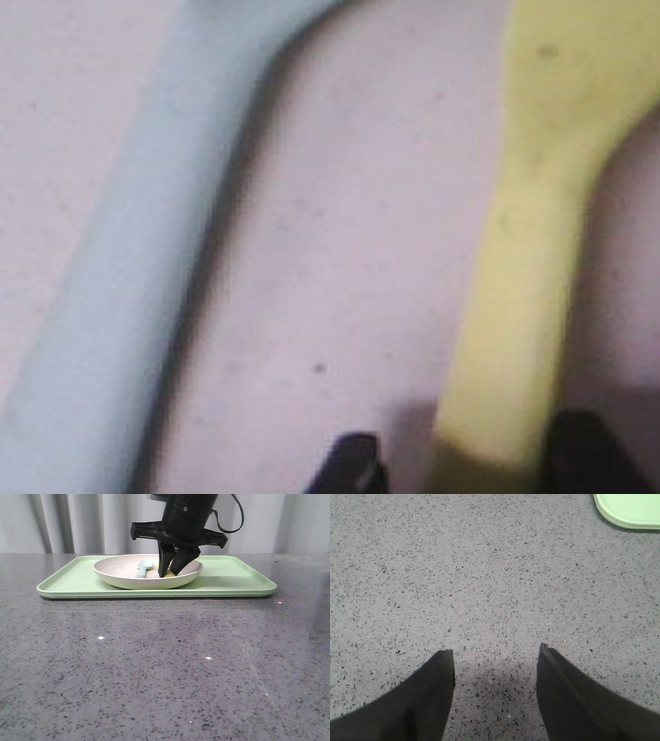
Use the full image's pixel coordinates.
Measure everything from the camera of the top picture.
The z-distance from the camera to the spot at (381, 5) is 13.5 centimeters.
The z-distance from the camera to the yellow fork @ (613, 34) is 11.9 centimeters.
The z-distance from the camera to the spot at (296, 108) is 13.7 centimeters.
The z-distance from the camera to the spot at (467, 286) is 12.8 centimeters.
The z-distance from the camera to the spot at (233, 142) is 13.7 centimeters.
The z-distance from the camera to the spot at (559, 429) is 11.1 centimeters.
